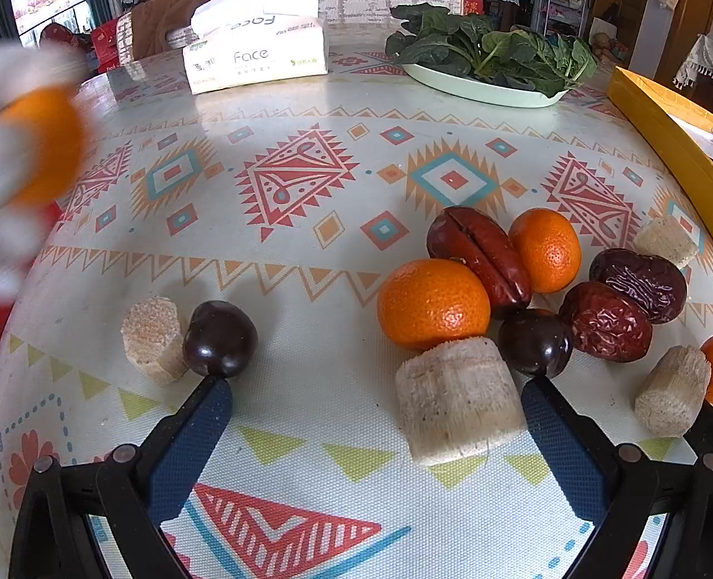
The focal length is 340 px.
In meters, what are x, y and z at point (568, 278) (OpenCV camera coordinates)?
(0.082, -0.004, 0.114)

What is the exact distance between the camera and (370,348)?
0.125 m

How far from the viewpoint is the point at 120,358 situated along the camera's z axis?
12.5 cm

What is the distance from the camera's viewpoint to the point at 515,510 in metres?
0.087

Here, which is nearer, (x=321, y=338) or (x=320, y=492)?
(x=320, y=492)

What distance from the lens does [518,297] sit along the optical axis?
11.1cm

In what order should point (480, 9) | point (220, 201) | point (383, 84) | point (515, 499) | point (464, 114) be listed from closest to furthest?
point (515, 499) < point (220, 201) < point (464, 114) < point (383, 84) < point (480, 9)

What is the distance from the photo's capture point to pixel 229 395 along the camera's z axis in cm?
11.0

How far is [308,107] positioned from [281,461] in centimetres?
24.3

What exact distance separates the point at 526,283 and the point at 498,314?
0.61 inches

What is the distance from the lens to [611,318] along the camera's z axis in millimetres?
100

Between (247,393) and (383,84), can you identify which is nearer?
(247,393)

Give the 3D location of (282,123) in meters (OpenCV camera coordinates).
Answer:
(-0.056, -0.121, 0.226)

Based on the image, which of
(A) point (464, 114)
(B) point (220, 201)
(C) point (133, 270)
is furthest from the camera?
(A) point (464, 114)

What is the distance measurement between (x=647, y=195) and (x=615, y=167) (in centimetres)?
3.4

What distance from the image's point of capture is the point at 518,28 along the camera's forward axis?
0.216 metres

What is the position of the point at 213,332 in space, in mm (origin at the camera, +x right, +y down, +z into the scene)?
(-48, 15, 107)

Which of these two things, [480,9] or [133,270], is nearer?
[133,270]

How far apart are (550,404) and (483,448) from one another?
25mm

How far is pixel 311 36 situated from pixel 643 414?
0.348 m

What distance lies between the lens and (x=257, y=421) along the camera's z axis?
11.1cm

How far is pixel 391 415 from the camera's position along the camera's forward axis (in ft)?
0.363

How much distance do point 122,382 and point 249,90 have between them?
273mm
